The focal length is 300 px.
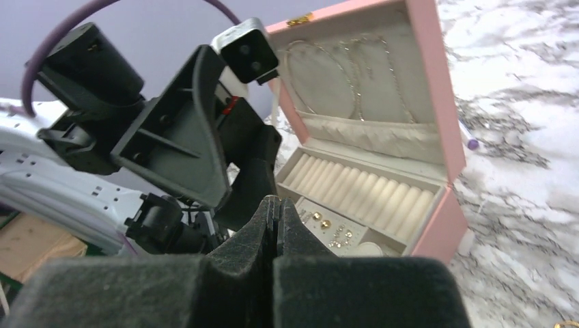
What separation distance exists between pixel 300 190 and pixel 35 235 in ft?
2.566

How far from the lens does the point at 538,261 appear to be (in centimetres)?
26.4

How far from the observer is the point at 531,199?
0.973 feet

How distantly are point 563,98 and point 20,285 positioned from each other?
121.5 cm

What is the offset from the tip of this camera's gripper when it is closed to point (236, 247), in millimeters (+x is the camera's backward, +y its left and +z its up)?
(66, 10, -4)

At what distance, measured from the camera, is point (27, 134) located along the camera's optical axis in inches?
12.21

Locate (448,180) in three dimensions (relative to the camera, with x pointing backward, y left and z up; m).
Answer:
(-0.269, -0.144, -0.013)

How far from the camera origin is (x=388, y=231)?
0.957ft

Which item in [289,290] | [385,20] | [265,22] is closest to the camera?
[289,290]

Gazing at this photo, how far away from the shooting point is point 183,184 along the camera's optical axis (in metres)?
0.165

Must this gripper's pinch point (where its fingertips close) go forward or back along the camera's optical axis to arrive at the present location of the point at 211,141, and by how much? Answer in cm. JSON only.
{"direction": "forward", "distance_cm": 2.3}

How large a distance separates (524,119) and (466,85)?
107mm

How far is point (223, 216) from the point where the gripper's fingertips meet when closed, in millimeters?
104

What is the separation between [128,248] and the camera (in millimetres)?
759

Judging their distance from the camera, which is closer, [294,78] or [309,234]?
[309,234]

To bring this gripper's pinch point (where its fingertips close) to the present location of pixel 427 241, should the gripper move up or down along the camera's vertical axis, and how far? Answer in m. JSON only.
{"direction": "down", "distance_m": 0.049}

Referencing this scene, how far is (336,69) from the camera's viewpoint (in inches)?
12.07

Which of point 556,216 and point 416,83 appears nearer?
point 416,83

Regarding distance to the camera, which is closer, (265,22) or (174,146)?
(174,146)

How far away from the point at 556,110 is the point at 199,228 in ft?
1.922

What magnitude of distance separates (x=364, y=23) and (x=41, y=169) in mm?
478

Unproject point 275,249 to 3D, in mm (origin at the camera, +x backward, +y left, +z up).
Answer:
(-86, 5, -24)

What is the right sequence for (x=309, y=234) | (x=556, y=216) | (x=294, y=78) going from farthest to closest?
(x=294, y=78), (x=556, y=216), (x=309, y=234)

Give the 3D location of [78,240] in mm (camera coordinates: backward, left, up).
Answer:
(-800, 580, -203)

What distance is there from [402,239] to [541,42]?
1.202 feet

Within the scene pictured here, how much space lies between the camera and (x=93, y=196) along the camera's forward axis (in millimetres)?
449

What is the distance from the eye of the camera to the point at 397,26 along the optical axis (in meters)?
0.217
